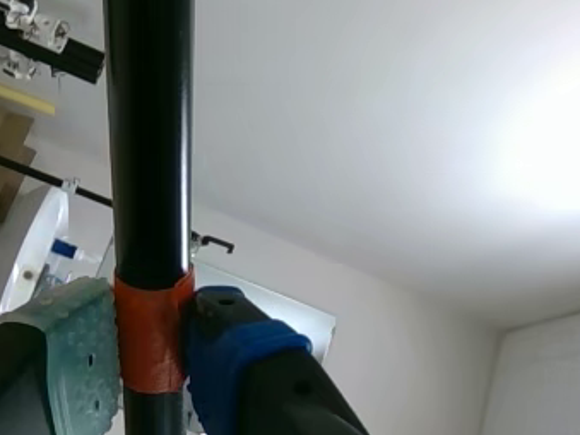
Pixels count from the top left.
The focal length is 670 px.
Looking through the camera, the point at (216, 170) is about 7.6 ft away.
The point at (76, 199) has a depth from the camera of 7.7 ft.
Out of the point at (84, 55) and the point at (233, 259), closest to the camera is the point at (84, 55).
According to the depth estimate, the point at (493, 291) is 8.5 ft from the camera.
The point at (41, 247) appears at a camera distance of 7.0 ft.
